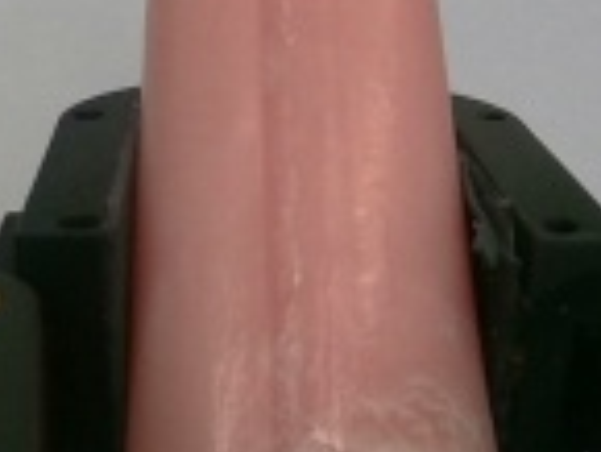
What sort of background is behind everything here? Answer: The background is a plain, light grey surface.
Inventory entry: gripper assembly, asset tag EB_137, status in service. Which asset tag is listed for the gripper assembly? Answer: The asset tag listed is EB_137.
The point at <300, 230> vs point <14, 18>: is the first one nearer the camera? Answer: Yep
Work out how far point <569, 242> is from the camera's viewpoint. I need it in millimeters. Answer: 80 mm
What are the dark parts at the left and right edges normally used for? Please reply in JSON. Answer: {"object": "gripper jaws", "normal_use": "grasping and holding objects"}
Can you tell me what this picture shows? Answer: A smooth, shiny pink object fills the middle of a close-up view, with dark gripper parts on either side and a plain grey background behind.
Find the depth of point <43, 209>. I need it in millimeters. Answer: 82 mm
